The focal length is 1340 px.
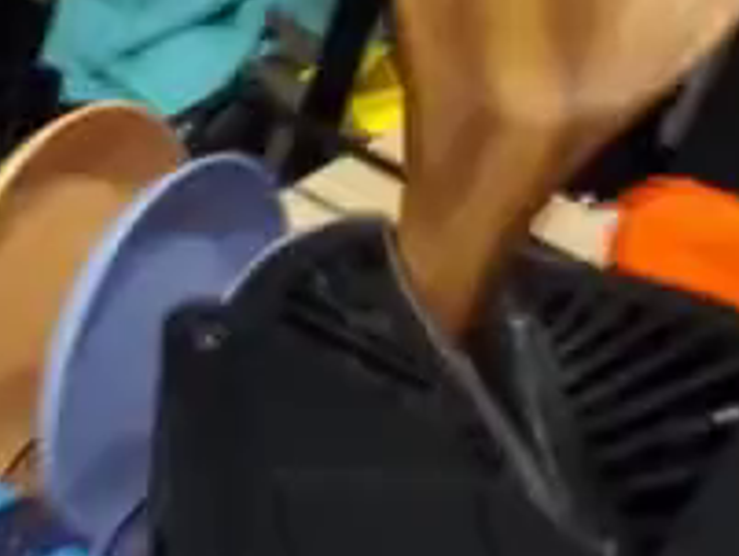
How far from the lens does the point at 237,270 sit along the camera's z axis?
0.593 m

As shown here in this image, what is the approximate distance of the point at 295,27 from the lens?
221.6cm

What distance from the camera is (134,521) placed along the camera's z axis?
0.530 m

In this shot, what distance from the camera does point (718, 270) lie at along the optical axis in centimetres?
82.3

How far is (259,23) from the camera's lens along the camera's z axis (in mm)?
2218
